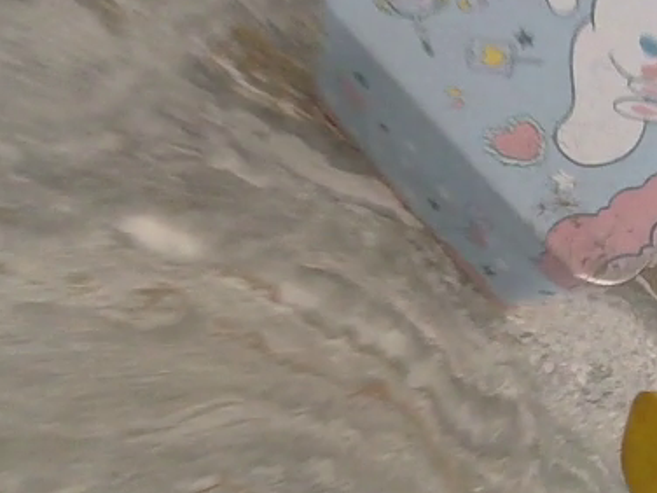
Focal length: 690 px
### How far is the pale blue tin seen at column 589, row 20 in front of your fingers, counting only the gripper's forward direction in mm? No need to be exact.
147

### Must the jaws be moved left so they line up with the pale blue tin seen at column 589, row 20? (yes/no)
no

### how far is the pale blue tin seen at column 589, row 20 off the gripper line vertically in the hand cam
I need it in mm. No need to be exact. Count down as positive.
-24

